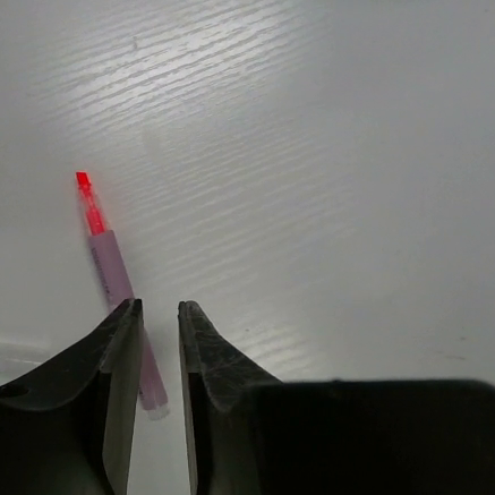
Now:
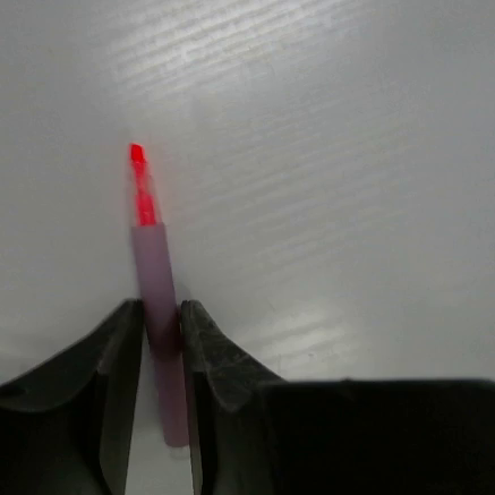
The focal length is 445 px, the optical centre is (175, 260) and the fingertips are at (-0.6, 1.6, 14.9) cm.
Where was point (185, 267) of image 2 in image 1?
[138, 264]
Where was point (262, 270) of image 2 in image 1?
[204, 263]
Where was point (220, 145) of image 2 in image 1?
[166, 165]
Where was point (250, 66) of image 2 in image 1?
[188, 105]
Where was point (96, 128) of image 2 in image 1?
[67, 154]
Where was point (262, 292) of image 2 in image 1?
[204, 281]
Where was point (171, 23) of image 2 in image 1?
[125, 73]
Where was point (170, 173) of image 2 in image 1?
[128, 188]
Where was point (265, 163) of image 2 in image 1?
[203, 178]
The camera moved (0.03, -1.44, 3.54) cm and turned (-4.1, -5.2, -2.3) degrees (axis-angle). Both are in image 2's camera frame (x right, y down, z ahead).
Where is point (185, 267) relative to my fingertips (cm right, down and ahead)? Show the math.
In image 1: (138, 264)
Lens distortion: small
Without the rotation = (138, 264) rotated by (4.1, 5.2, 2.3) degrees = (179, 231)
Parallax in y = 231 - 267 = -36 px
Pixels from centre = 231 - 260 = -29 px
Depth = (focal length × move down - pixels from centre × move ahead) / parallax = (445 × (-1.44) - (-29) × 3.54) / (-36) = (-640.8 - (-102.66)) / (-36) = -538.14 / (-36) = 14.9 cm
Right of the camera = (x - centre x) × depth / focal length = (185 - 175) × 14.9 / 445 = 0.3 cm
Down from the camera = (y - centre y) × depth / focal length = (267 - 260) × 14.9 / 445 = 0.2 cm
From the fingertips = (right, down, depth) - fingertips = (0.3, 0.2, 14.9) - (-0.6, 1.6, 14.9) = (0.9, -1.4, 0.0) cm
Would the fingertips close on that exact spot? maybe
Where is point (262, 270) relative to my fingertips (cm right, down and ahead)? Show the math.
In image 1: (204, 263)
Lens distortion: small
Without the rotation = (204, 263) rotated by (4.1, 5.2, 2.3) degrees = (246, 233)
Parallax in y = 233 - 270 = -37 px
Pixels from centre = 233 - 260 = -27 px
Depth = (focal length × move down - pixels from centre × move ahead) / parallax = (445 × (-1.44) - (-27) × 3.54) / (-37) = (-640.8 - (-95.58)) / (-37) = -545.22 / (-37) = 14.7 cm
Right of the camera = (x - centre x) × depth / focal length = (262 - 175) × 14.7 / 445 = 2.9 cm
Down from the camera = (y - centre y) × depth / focal length = (270 - 260) × 14.7 / 445 = 0.3 cm
From the fingertips = (right, down, depth) - fingertips = (2.9, 0.3, 14.7) - (-0.6, 1.6, 14.9) = (3.5, -1.3, -0.2) cm
Would the fingertips close on that exact spot? maybe
